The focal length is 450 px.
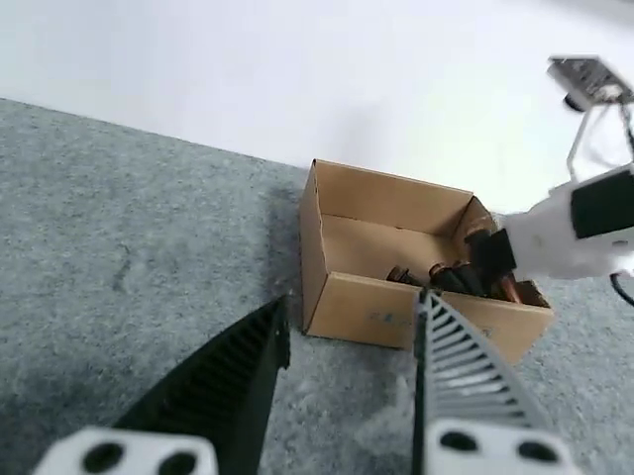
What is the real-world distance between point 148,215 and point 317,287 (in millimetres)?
152

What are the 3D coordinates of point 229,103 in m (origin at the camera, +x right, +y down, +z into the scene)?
(-0.085, -0.128, 0.430)

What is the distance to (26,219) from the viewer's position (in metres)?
0.30

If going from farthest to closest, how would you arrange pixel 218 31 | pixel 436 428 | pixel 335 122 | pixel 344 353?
1. pixel 335 122
2. pixel 218 31
3. pixel 344 353
4. pixel 436 428

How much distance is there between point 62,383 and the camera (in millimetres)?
216

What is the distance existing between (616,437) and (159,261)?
31.1 centimetres

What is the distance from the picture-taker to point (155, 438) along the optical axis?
0.07 meters

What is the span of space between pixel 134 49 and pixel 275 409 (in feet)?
1.11

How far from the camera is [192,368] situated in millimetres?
97

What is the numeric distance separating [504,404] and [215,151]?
39.9 cm

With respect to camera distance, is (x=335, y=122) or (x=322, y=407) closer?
(x=322, y=407)

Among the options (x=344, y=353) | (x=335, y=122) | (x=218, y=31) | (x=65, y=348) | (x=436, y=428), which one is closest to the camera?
(x=436, y=428)

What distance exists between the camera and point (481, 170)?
1.540ft

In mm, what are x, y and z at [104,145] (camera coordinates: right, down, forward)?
(-189, -80, 398)

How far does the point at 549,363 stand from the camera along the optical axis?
0.32 meters

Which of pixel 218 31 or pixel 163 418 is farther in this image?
pixel 218 31

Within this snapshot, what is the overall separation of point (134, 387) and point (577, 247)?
0.734ft

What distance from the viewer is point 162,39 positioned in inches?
15.63

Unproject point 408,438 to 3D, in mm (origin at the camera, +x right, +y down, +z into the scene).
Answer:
(48, 108, 240)

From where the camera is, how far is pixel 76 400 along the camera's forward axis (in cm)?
21.1

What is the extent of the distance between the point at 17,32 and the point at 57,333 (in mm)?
307

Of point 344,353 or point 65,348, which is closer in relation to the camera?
point 65,348

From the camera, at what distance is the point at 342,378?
26.0 cm
